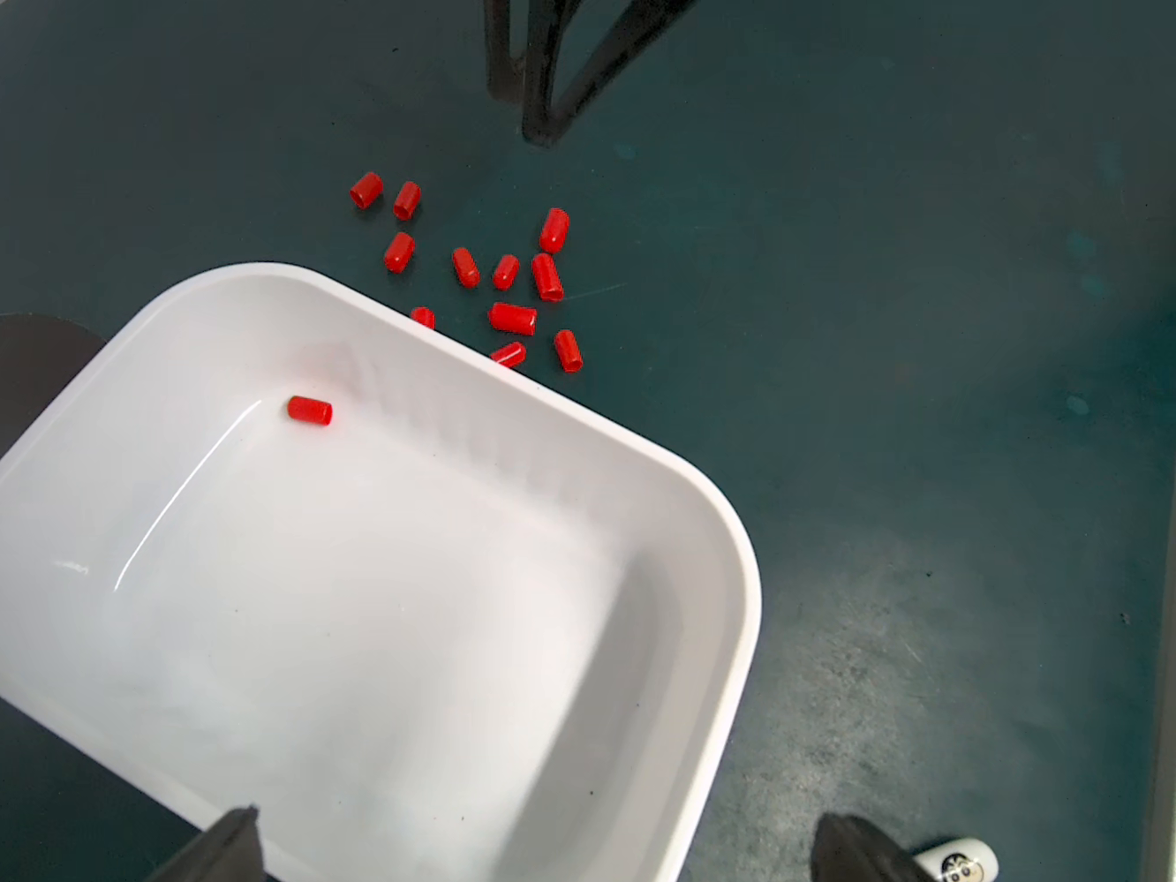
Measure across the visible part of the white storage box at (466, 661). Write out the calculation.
True size ≈ 24.2 cm
Endpoints: (52, 404), (701, 807)
Size in the image = √((701 − 52)² + (807 − 404)²) = 764 px
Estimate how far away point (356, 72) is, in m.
0.358
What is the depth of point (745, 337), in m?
0.313
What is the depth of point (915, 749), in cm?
24.6
